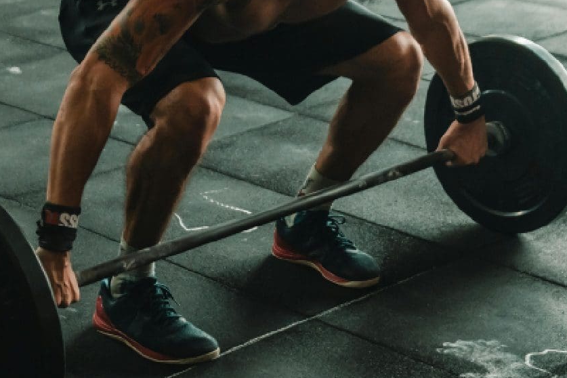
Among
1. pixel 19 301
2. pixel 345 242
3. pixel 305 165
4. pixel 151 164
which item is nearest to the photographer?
pixel 19 301

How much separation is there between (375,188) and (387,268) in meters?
0.83

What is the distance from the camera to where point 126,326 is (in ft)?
13.1

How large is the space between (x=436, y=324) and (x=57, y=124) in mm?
1191

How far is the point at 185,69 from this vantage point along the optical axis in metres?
3.74

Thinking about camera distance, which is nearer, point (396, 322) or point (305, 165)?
point (396, 322)

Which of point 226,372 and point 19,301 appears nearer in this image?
point 19,301

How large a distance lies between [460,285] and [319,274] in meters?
0.37

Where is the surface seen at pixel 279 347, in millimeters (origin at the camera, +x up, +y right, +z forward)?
(-361, -9, 3994)

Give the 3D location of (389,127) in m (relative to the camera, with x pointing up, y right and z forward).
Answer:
(0.16, 0.27, 4.47)

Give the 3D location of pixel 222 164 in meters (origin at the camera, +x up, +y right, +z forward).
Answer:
(0.08, -0.20, 5.72)

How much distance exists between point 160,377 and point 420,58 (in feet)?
3.73

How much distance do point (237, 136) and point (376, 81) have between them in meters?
1.78

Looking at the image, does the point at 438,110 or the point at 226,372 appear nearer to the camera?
the point at 226,372

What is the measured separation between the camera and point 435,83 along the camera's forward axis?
4.87 meters

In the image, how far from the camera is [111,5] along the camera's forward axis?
13.1 ft

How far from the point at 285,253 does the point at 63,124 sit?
139 centimetres

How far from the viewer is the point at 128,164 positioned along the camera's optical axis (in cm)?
384

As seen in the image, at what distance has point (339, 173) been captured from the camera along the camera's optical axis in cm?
450

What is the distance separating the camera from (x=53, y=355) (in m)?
3.14

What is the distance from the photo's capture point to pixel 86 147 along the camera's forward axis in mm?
3306

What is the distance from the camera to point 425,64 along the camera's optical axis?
710 cm

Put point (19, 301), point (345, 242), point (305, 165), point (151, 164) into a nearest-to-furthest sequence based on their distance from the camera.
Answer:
1. point (19, 301)
2. point (151, 164)
3. point (345, 242)
4. point (305, 165)
